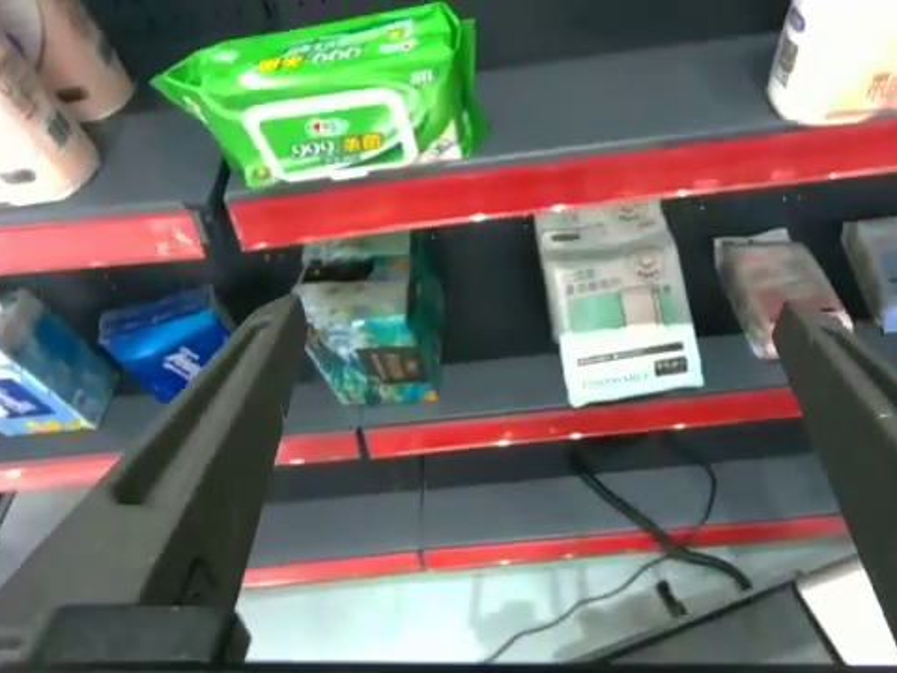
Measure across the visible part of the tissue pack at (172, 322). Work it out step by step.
Real size ~ 14.1 cm
Edges: (126, 369), (206, 288)
Size in pixels = sqrt((206 - 126)**2 + (369 - 288)**2) = 114 px
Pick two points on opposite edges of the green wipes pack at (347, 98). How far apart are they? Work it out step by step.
Real size ~ 19.1 cm
Edges: (207, 124), (473, 76)
Size in pixels = sqrt((473 - 207)**2 + (124 - 76)**2) = 270 px
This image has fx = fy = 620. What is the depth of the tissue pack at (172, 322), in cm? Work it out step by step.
Depth = focal length * real size / size in pixels = 620 * 14.1 / 114 = 76.7 cm
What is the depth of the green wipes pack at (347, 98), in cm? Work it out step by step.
Depth = focal length * real size / size in pixels = 620 * 19.1 / 270 = 43.9 cm
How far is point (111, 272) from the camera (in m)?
0.868
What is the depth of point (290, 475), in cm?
112.2
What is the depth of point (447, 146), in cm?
46.8
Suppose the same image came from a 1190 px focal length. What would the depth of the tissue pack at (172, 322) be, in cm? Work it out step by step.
Depth = focal length * real size / size in pixels = 1190 * 14.1 / 114 = 147.2 cm
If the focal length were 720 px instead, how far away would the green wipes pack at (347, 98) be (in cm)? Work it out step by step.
Depth = focal length * real size / size in pixels = 720 * 19.1 / 270 = 50.9 cm
